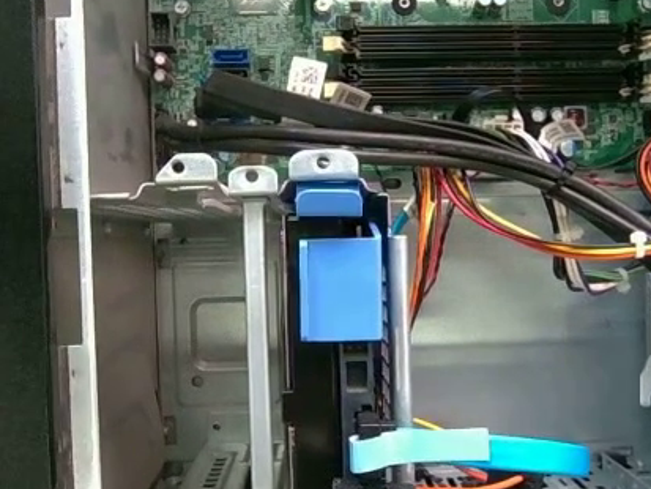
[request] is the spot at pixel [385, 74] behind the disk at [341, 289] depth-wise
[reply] yep
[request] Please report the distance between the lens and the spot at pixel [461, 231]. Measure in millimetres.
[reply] around 316 mm
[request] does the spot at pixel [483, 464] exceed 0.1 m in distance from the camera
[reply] yep
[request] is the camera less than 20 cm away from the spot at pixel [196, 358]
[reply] nope
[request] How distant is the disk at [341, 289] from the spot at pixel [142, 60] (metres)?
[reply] around 0.178 m
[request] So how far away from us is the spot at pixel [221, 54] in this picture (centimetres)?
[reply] around 29.4 cm
